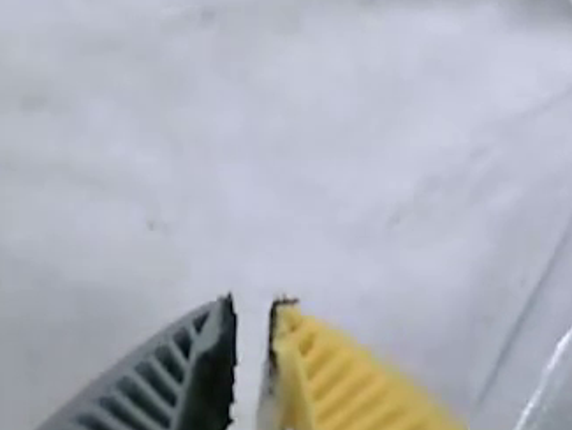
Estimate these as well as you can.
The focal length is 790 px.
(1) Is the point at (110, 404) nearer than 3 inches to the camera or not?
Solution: Nope.
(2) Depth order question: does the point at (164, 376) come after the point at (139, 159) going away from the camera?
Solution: Nope.
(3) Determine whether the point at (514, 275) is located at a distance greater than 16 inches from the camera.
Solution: Nope.
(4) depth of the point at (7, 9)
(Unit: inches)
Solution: The depth is 6.9 inches.
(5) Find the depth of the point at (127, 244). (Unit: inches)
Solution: 8.0 inches, roughly.
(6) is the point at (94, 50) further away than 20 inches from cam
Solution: Nope.
